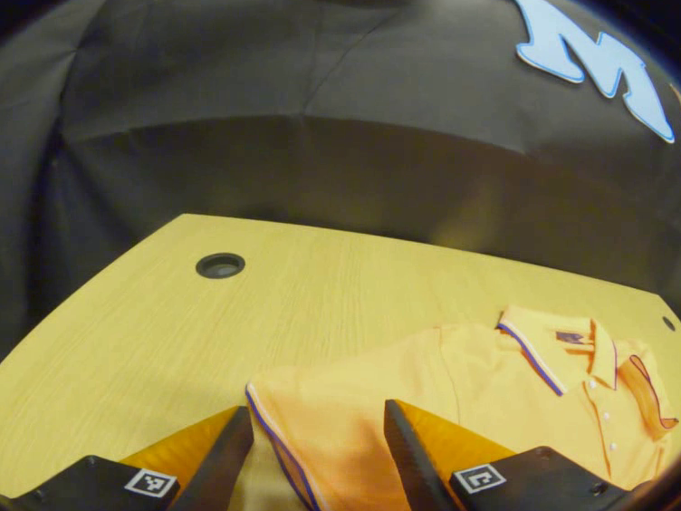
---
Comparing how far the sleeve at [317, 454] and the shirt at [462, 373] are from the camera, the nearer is the sleeve.
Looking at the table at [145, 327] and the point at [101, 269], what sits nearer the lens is the table at [145, 327].
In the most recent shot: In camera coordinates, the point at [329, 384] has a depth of 17 cm.
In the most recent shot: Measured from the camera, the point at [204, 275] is 27 cm away.
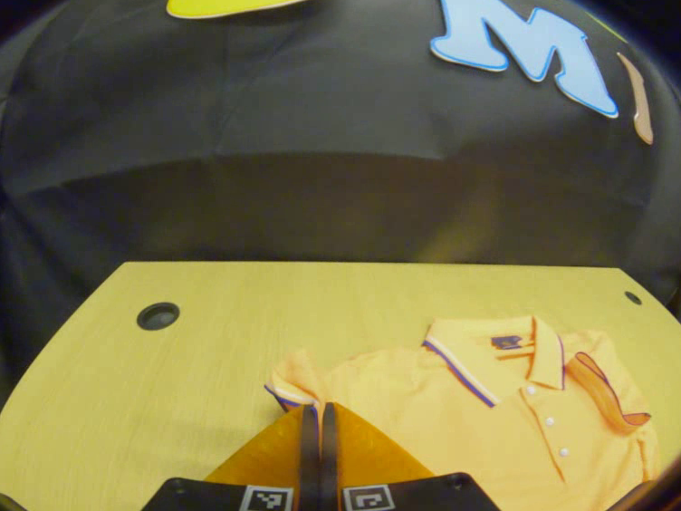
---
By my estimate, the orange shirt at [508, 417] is 18 cm from the camera.
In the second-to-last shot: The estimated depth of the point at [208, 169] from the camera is 41 cm.
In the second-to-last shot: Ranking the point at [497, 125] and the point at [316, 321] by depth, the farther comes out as the point at [497, 125].
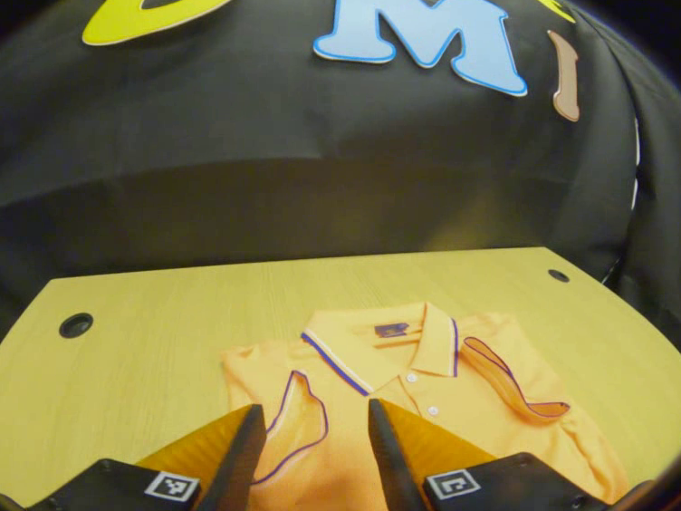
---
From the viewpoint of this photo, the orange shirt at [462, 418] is 20 cm away.
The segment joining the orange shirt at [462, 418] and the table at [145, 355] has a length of 32 cm.
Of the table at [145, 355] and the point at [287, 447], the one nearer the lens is the point at [287, 447].
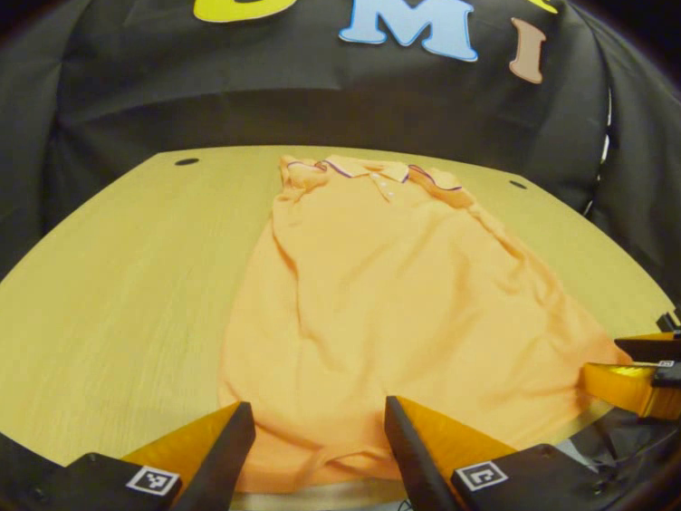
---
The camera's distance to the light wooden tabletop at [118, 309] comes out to 18 cm.
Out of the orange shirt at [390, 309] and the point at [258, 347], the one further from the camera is the orange shirt at [390, 309].
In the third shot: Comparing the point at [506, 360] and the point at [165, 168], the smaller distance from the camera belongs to the point at [506, 360].
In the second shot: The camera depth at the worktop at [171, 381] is 19 cm.
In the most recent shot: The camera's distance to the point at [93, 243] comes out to 26 cm.
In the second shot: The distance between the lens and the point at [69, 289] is 45 cm.
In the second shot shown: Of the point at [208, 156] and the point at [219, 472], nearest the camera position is the point at [219, 472].
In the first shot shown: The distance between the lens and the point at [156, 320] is 20 cm.
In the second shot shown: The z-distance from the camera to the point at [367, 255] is 44 cm.
